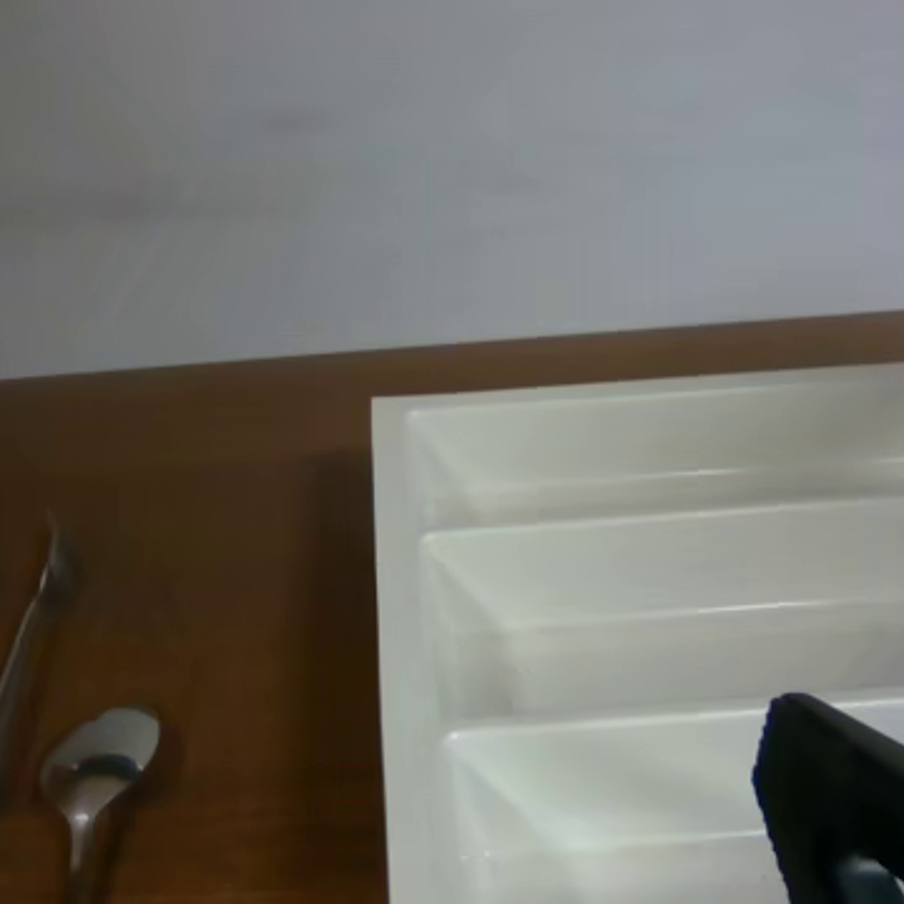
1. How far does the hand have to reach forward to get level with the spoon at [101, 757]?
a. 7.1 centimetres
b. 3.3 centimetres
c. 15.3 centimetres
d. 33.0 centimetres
c.
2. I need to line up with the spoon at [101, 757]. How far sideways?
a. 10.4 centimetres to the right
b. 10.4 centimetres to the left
b.
